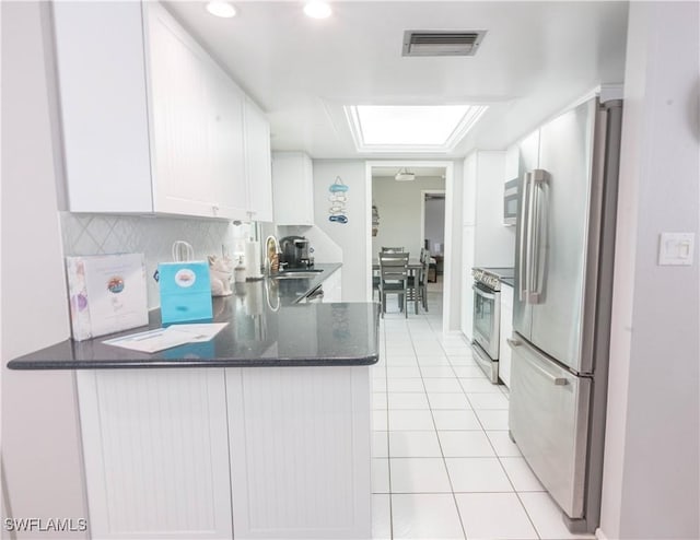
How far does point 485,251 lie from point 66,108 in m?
3.56

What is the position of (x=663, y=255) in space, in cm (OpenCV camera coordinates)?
(111, -5, 125)

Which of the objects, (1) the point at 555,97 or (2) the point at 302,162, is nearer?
(1) the point at 555,97

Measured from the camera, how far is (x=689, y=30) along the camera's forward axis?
119cm

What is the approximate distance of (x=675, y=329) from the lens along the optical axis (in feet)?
4.19

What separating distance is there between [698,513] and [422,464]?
110 cm

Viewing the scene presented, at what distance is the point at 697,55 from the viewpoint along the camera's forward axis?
1201mm

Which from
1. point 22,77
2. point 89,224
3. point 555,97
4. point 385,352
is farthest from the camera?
point 385,352

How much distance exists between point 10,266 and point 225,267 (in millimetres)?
1063

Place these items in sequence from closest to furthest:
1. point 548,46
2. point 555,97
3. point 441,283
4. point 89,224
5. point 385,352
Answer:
point 89,224 < point 548,46 < point 555,97 < point 385,352 < point 441,283

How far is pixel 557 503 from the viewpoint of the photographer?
1.60 metres

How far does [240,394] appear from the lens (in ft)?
4.01

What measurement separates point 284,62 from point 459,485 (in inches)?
90.9

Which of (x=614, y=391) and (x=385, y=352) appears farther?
(x=385, y=352)

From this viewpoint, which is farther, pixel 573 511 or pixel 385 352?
pixel 385 352

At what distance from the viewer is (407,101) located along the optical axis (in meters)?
2.32

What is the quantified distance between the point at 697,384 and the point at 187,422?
1859mm

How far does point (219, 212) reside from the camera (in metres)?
1.82

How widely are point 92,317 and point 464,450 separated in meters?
1.97

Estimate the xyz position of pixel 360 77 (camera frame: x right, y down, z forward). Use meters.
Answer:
(0.06, -1.07, 1.96)

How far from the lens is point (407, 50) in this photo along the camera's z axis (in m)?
1.68

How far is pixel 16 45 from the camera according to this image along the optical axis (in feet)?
3.84

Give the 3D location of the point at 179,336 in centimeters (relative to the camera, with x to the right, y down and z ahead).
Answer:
(-64, 25, 133)
